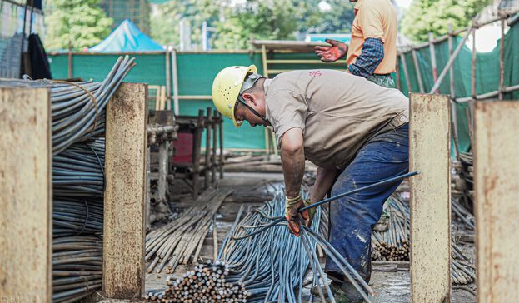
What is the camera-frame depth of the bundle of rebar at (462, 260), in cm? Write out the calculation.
Edges: (453, 239), (455, 285)
Physical size across the view ≈ 34.0 cm
Apparent size = √((455 - 453)² + (285 - 239)²) = 46 px
Focal length ≈ 640 px
Depth = focal length · physical size / apparent size = 640 · 34.0 / 46 = 473.0 cm
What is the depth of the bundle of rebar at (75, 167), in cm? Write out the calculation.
Edges: (93, 138), (93, 197)
Physical size across the view ≈ 31.5 cm
Apparent size = 197 - 138 = 59 px
Depth = focal length · physical size / apparent size = 640 · 31.5 / 59 = 341.7 cm
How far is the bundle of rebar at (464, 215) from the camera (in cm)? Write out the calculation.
Edges: (450, 201), (474, 226)
Physical size across the view ≈ 37.6 cm
Apparent size = √((474 - 450)² + (226 - 201)²) = 35 px
Depth = focal length · physical size / apparent size = 640 · 37.6 / 35 = 687.5 cm
